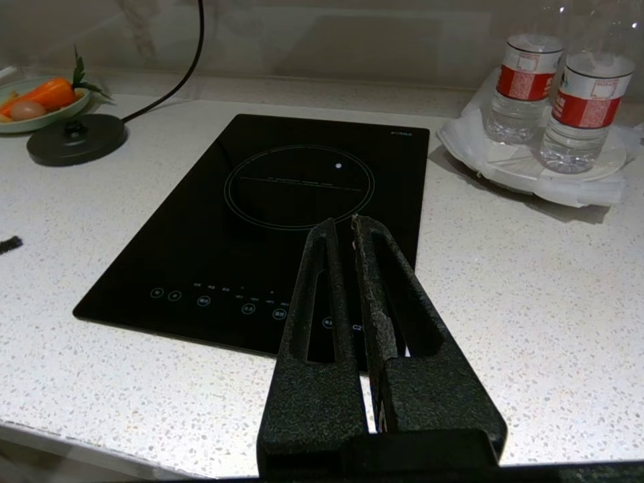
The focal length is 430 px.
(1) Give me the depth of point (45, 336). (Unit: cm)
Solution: 40.0 centimetres
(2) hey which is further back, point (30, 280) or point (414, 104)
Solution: point (414, 104)
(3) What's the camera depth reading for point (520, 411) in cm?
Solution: 33.5 centimetres
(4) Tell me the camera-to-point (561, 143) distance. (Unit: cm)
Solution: 50.4 centimetres
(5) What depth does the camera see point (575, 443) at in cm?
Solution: 31.5 centimetres
